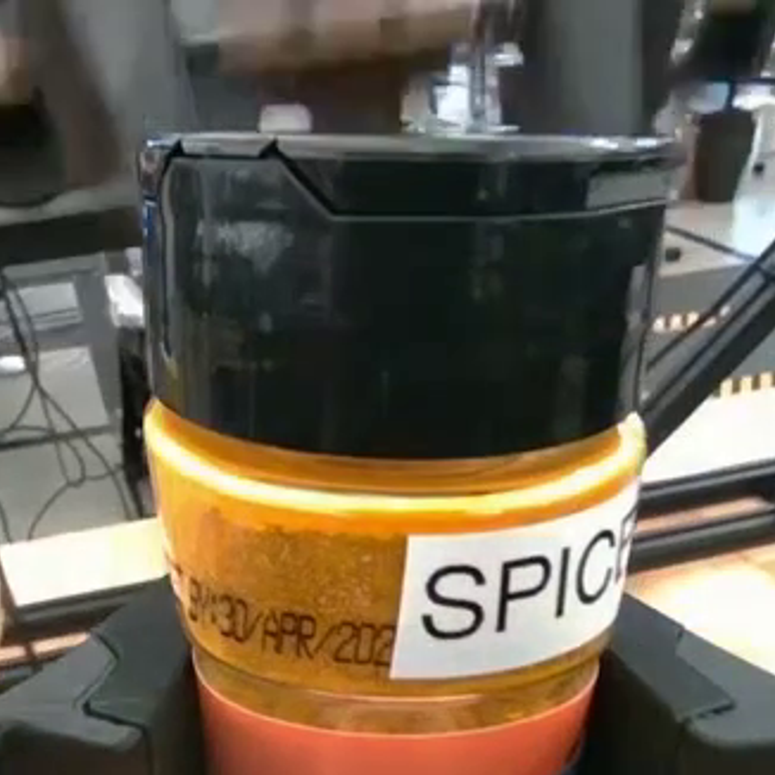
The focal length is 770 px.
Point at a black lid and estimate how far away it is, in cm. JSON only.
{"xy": [398, 276], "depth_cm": 5.3}
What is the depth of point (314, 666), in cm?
6.1
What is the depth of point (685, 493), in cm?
57.7
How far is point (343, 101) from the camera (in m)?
0.171
